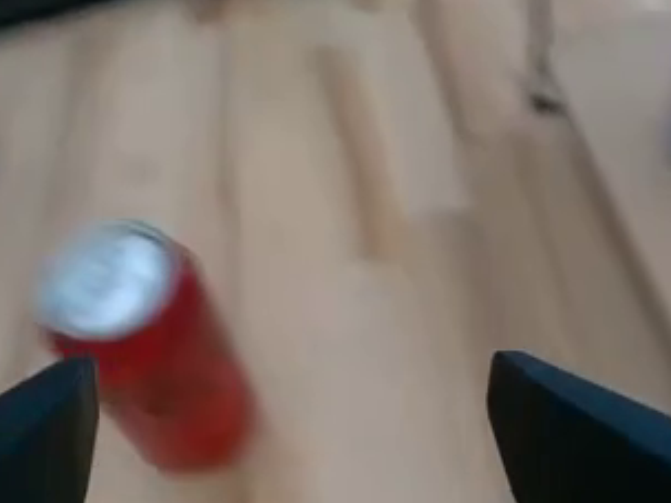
Pixel (661, 356) is how far from the camera? (in cm)
Answer:
34.4 cm.
Could you estimate how far pixel (133, 488) is from the camera? (in cm)
Answer:
33.4 cm.
Tell me how far it is between pixel (133, 488) and pixel (43, 146). (in cm)
Answer:
28.4 cm.
What is the true 3D distance from pixel (131, 309) to pixel (458, 87)? (in cm)
Answer:
30.2 cm.
Length of the straight line joining pixel (413, 239) and pixel (661, 356)? (in cm)
Answer:
13.1 cm.
Which has more distance from the camera: pixel (131, 309) or pixel (43, 146)?
Answer:
Pixel (43, 146).
